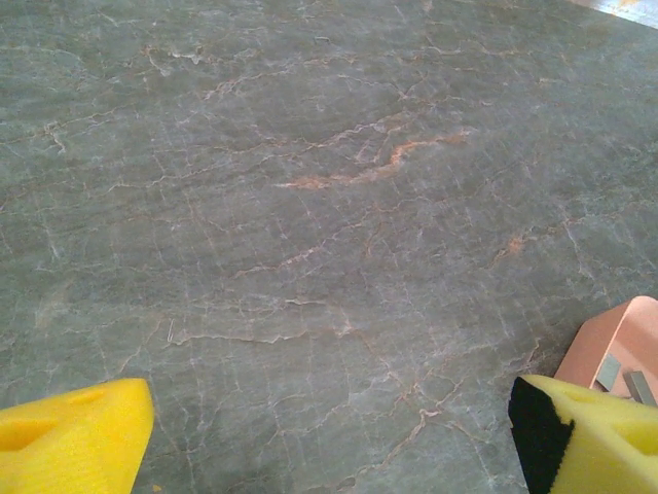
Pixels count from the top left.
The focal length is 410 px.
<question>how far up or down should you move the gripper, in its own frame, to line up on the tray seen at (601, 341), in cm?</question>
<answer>down: 9.0 cm</answer>
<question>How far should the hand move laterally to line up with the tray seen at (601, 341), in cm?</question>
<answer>right: 17.1 cm</answer>
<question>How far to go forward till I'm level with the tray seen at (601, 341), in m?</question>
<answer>0.134 m</answer>
